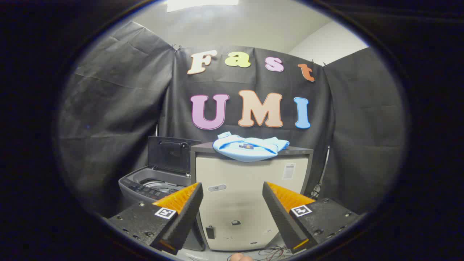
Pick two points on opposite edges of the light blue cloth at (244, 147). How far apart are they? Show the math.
True span ≈ 17.2 cm
Edge pixels: (212, 144), (278, 151)
Apparent span = sqrt((278 - 212)^2 + (151 - 144)^2) = 66 px
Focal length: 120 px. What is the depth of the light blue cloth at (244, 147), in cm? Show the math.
Depth = focal length * true span / apparent span = 120 * 17.2 / 66 = 31.3 cm
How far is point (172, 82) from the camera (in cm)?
82.6
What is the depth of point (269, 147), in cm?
30.6
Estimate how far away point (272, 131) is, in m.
0.853
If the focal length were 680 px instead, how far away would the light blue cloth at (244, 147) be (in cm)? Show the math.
Depth = focal length * true span / apparent span = 680 * 17.2 / 66 = 177.2 cm
